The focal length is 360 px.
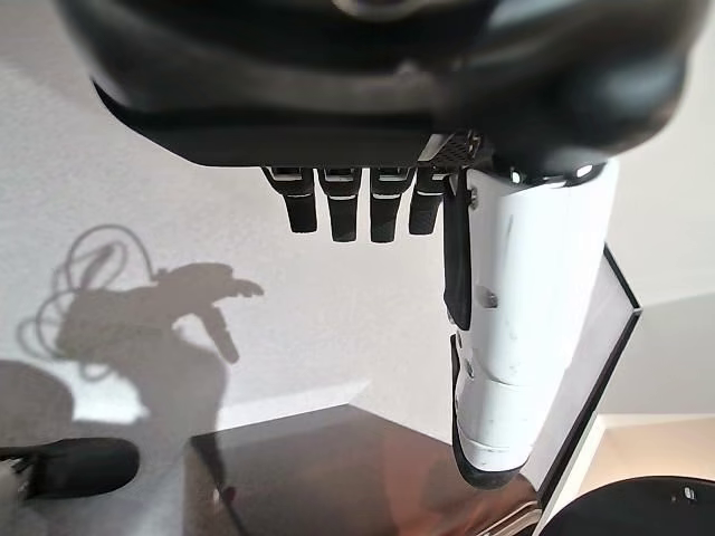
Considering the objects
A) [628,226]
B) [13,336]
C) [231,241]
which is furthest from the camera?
[628,226]

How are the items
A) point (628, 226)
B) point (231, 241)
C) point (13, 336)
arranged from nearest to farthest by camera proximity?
point (13, 336) → point (231, 241) → point (628, 226)

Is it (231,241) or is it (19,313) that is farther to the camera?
(231,241)

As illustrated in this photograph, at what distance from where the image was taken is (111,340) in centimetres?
53.8

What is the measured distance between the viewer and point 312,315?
0.73 meters

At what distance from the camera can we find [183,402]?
0.57m

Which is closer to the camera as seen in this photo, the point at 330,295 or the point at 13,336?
the point at 13,336

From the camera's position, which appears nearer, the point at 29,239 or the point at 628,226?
the point at 29,239

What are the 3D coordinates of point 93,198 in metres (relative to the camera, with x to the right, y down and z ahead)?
(-0.432, -0.104, 0.571)

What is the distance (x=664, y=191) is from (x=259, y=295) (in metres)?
1.37

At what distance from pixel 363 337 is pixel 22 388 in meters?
0.54

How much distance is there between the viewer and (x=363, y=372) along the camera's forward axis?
759mm

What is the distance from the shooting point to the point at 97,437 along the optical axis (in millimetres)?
499

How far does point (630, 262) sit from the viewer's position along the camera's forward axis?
1479 mm

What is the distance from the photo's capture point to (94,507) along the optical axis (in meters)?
0.47

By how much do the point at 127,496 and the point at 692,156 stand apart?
162.4 cm

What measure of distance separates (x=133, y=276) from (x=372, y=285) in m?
0.46

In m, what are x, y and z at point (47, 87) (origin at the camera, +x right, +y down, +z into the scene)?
(-0.505, -0.279, 0.568)

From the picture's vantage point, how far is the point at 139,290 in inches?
22.63

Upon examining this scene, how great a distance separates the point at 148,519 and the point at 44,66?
27.72 inches

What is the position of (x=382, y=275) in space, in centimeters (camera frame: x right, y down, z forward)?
(3.6, 2.7, 85.3)

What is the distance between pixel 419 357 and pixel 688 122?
42.12 inches

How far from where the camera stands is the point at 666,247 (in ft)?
4.50
